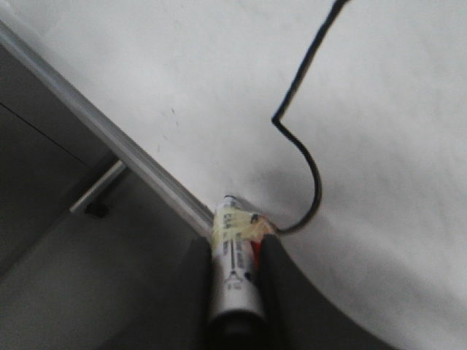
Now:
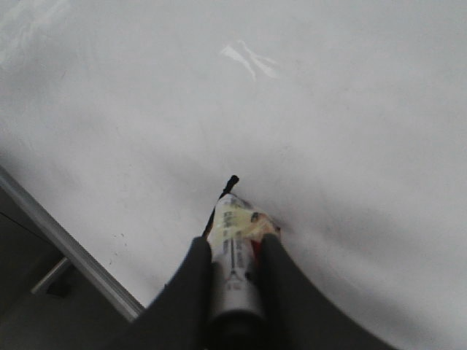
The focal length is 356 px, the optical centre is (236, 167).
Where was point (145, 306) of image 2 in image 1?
[202, 199]
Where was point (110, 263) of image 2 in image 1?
[158, 150]
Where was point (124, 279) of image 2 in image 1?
[175, 168]
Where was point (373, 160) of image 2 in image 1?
out of view
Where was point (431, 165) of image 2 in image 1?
out of view
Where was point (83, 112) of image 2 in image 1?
out of view
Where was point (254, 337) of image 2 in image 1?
on the gripper
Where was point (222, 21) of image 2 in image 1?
out of view
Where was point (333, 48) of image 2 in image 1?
out of view
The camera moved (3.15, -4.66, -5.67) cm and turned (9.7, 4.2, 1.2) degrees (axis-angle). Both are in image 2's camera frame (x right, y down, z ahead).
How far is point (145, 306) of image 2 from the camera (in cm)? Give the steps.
Same point in image 1: (202, 199)
Lens distortion: small
With the camera's turn undone = (202, 199) rotated by (-9.7, -4.2, -1.2) degrees = (175, 263)
Disparity in y = 263 - 306 = -43 px
Pixels from centre = 263 - 167 = 96 px
Depth = (focal length × move down - pixels from centre × move ahead) / disparity = (356 × (-4.66) - 96 × (-5.67)) / (-43) = (-1658.96 - (-544.32)) / (-43) = -1114.64 / (-43) = 25.9 cm
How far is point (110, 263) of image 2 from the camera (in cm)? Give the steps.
Same point in image 1: (158, 150)
Lens distortion: small
With the camera's turn undone = (158, 150) rotated by (-9.7, -4.2, -1.2) degrees = (130, 213)
Disparity in y = 213 - 263 = -50 px
Pixels from centre = 213 - 167 = 46 px
Depth = (focal length × move down - pixels from centre × move ahead) / disparity = (356 × (-4.66) - 46 × (-5.67)) / (-50) = (-1658.96 - (-260.82)) / (-50) = -1398.14 / (-50) = 28.0 cm
